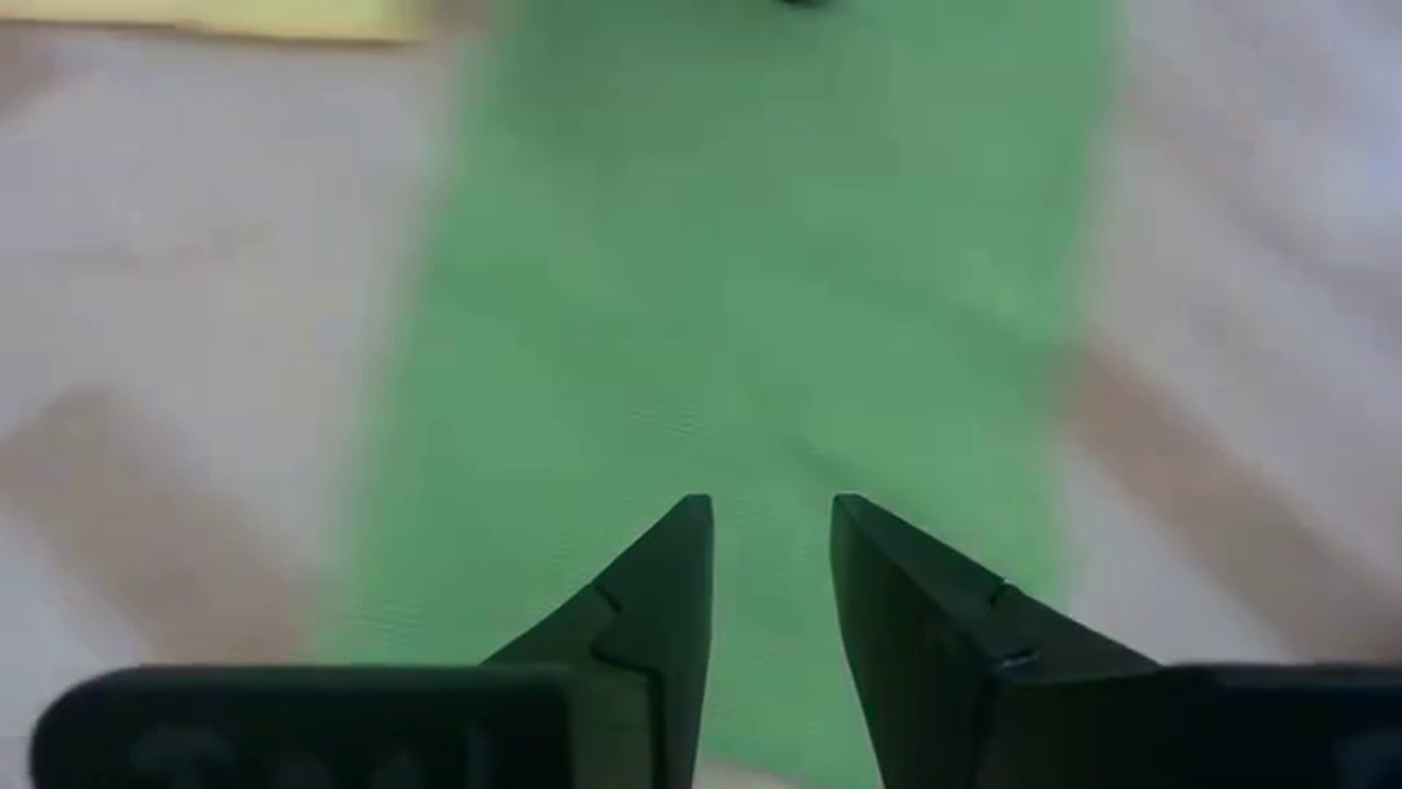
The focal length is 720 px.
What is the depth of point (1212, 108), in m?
0.256
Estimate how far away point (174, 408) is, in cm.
19.3
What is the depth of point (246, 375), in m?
0.198
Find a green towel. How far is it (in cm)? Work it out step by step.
Pixel: (741, 310)
Edge pixels: (415, 287), (1049, 411)
Span in pixels = √((1049 − 415)² + (411 − 287)²) = 646 px
Actual span ≈ 19.6 cm
Depth = focal length × actual span / span in pixels = 720 × 19.6 / 646 = 21.8 cm
